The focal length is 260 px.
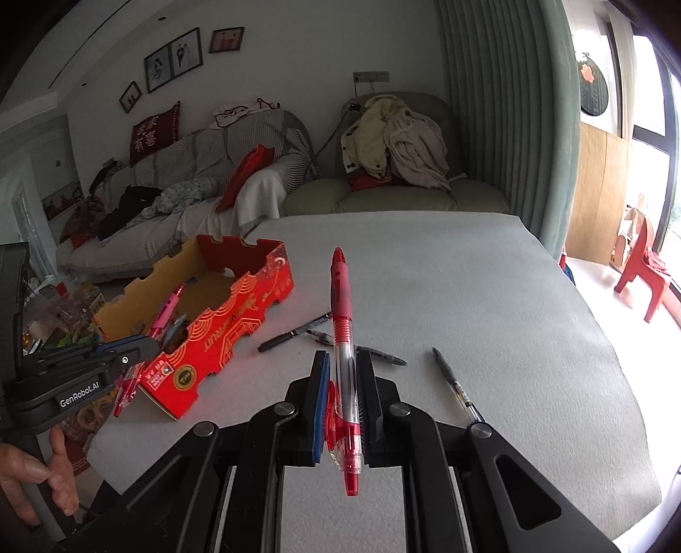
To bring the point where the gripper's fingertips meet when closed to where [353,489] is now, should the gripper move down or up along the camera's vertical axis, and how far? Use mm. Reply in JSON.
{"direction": "down", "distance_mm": 48}

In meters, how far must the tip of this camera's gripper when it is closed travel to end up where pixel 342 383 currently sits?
0.017

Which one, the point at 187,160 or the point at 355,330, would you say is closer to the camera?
the point at 355,330

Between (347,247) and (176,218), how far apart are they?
4.144 feet

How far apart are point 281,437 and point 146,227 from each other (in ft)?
6.116

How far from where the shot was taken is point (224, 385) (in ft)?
0.969

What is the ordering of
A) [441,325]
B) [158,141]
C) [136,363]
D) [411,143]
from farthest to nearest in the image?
[158,141] > [411,143] > [441,325] > [136,363]

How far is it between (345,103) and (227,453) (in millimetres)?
2009

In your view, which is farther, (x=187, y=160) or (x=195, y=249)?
(x=187, y=160)

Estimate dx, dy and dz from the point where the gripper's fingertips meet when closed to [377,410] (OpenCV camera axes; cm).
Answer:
(1.0, 0.3, -4.9)

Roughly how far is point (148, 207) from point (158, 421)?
1877mm

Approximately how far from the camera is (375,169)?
120.7 cm

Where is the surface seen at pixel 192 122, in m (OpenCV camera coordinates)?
(-1.252, -1.408, 1.574)

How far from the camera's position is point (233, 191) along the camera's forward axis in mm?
1153

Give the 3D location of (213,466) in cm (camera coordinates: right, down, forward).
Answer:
(-3.7, 5.0, 5.6)

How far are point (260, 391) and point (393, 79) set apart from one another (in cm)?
201.1

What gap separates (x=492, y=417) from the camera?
22.3 cm

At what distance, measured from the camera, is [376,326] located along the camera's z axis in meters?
0.357

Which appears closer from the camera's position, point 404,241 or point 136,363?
point 136,363

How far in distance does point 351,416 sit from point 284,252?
13.17 inches

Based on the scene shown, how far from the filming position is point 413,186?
3.688 feet

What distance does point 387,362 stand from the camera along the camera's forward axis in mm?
305

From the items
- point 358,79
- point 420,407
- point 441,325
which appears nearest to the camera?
point 420,407

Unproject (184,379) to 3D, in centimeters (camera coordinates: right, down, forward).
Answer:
(-18.7, 10.3, 25.4)

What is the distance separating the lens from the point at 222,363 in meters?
0.315

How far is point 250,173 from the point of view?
1135 millimetres

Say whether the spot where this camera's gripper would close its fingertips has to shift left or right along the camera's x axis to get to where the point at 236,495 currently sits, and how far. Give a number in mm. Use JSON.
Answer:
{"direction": "left", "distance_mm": 26}
